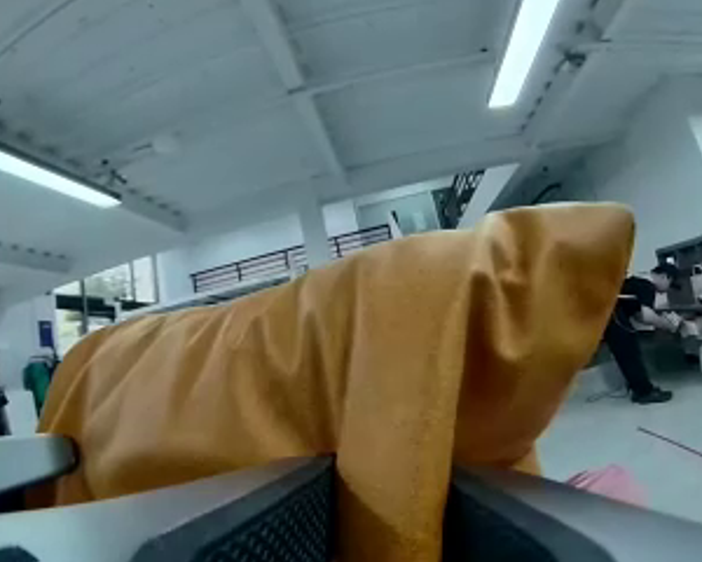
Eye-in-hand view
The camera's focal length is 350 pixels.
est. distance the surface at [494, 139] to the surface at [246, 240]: 4.64m
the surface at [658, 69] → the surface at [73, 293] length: 9.04m
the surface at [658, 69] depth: 2.21m
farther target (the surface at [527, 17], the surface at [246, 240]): The surface at [246, 240]
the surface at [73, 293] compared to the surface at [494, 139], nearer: The surface at [494, 139]
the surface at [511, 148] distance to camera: 3.30m
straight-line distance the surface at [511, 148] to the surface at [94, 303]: 7.55m
